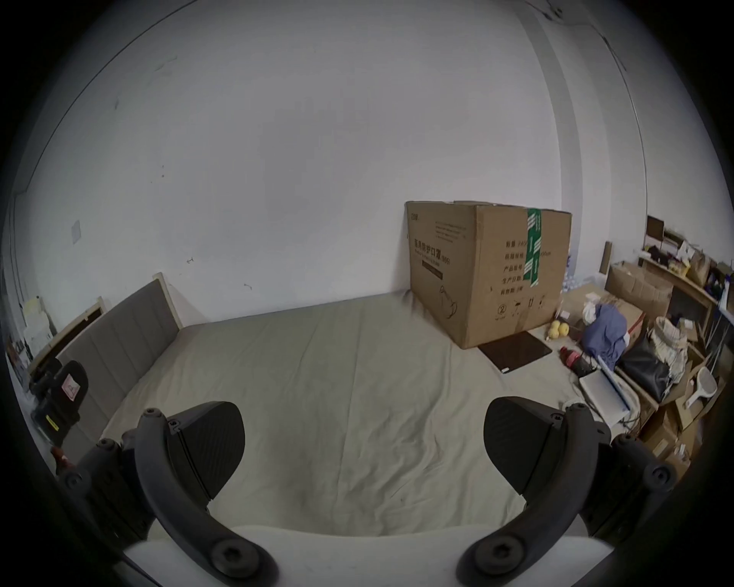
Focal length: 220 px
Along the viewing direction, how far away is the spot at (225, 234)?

97.5 cm

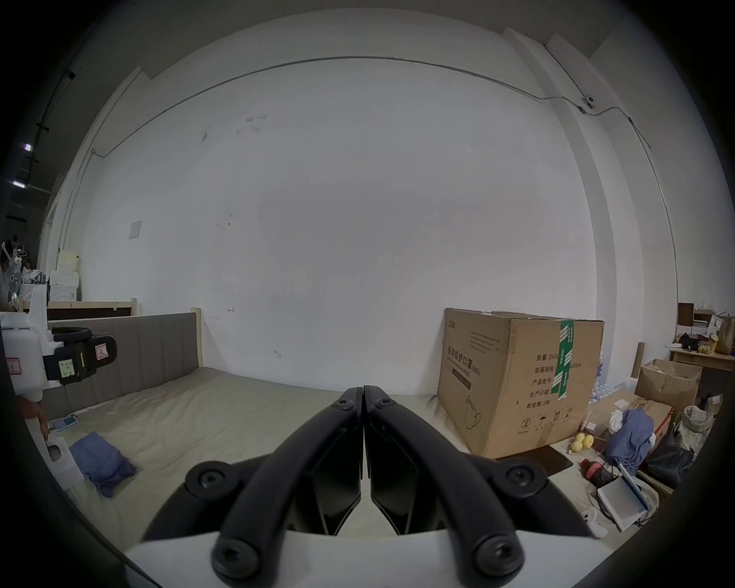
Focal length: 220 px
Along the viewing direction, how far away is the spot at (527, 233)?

111.6 cm

